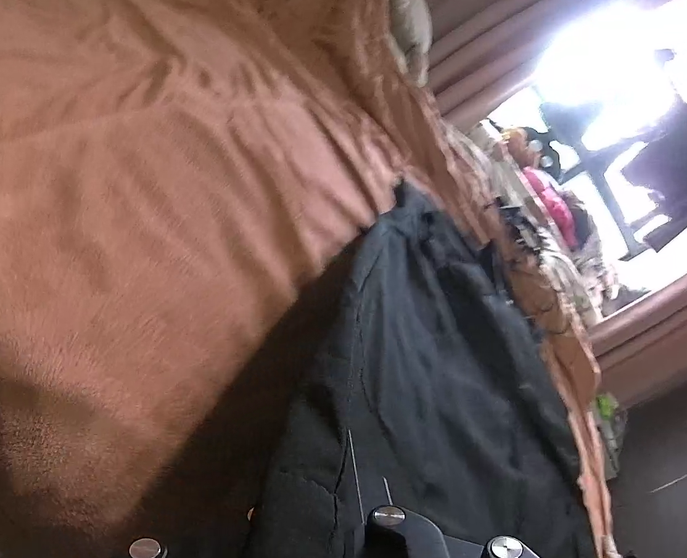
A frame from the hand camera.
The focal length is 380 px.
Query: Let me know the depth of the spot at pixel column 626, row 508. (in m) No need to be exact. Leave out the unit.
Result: 1.24
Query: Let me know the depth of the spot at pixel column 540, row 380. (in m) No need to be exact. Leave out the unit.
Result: 0.49
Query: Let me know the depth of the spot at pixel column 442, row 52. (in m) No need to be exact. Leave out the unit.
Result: 1.39
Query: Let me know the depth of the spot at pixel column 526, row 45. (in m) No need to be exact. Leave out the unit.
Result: 1.24
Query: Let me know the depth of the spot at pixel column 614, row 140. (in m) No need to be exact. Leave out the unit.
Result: 1.83
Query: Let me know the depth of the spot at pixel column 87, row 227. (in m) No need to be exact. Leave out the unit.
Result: 0.14
